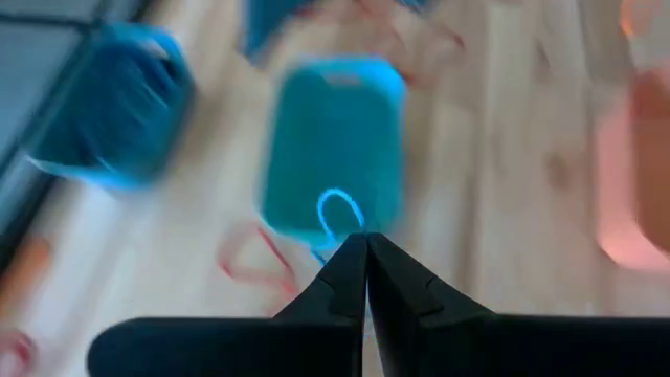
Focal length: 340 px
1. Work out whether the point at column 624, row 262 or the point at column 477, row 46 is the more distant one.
point at column 477, row 46
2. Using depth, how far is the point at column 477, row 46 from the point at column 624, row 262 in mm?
235
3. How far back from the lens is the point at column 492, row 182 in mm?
292
